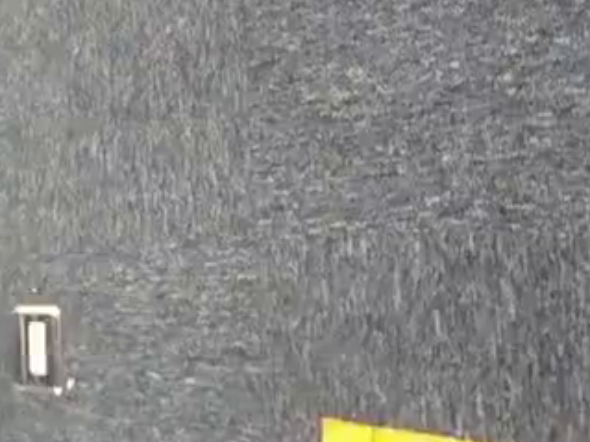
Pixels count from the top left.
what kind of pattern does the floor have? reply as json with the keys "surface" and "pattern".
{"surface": "floor", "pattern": "streaky flecks running in different directions in different sections"}

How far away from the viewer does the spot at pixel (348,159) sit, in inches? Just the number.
26.8

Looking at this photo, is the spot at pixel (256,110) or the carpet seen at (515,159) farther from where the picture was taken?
spot at pixel (256,110)

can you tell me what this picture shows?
it's a blurry view of a grey carpeted floor with a small dark rectangular thing with a pale frame and pale middle at the lower left, and part of something bright yellow at the bottom edge.

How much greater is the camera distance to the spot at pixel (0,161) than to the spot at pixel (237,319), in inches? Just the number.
11.0

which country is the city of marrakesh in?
marrakesh is in morocco.

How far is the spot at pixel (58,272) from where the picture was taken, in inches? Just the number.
37.0

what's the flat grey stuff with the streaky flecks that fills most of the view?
carpet, likely in tiles

